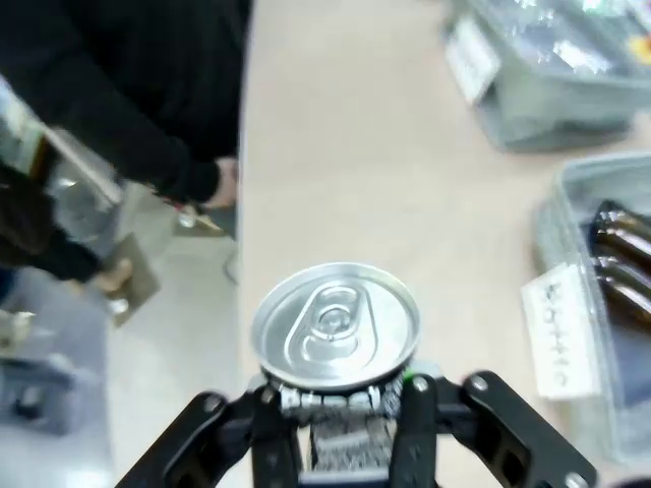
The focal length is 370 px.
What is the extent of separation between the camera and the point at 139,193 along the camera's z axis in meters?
1.735

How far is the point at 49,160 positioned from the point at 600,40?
2252mm

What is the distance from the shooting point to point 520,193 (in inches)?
14.34

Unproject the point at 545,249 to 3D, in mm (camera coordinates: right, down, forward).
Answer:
(209, 0, 310)

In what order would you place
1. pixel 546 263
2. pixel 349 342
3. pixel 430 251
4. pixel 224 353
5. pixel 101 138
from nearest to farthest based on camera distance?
pixel 349 342, pixel 546 263, pixel 430 251, pixel 101 138, pixel 224 353

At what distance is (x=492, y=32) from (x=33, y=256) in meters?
1.405

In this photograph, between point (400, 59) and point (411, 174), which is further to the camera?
point (400, 59)

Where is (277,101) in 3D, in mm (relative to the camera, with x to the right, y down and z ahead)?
(-70, -210, 491)

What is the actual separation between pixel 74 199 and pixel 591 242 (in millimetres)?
2240

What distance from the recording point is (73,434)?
1284mm

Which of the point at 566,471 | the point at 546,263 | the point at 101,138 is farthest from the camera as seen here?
the point at 101,138

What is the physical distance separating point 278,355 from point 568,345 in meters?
0.267

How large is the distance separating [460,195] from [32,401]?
204.7 centimetres

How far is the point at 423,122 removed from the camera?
42.5 centimetres

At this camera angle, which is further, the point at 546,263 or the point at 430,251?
the point at 430,251

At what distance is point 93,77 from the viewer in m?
0.382

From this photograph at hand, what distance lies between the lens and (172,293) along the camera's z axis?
4.785 feet

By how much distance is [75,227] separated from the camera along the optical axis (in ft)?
5.147

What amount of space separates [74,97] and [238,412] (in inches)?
18.59

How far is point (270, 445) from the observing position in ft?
0.277

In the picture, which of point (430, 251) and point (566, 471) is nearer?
point (566, 471)

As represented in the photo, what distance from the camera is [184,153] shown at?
1.767 feet

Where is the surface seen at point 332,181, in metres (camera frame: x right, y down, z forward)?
(0.006, -0.078, 0.418)
